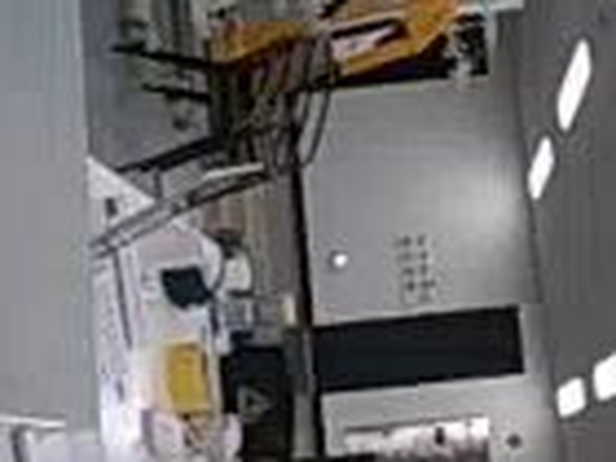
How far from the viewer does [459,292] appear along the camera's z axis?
7.64 m

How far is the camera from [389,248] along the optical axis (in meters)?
7.70

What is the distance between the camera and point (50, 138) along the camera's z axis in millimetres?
577

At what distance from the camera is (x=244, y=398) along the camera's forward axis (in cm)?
187.3

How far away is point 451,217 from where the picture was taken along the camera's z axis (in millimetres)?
7703

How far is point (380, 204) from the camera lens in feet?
25.38

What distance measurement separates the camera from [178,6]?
17.060ft

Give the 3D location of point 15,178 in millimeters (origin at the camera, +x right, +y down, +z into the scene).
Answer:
(-168, -29, 572)

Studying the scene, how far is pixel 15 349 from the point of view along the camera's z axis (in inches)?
21.62

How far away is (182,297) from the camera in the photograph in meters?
1.55
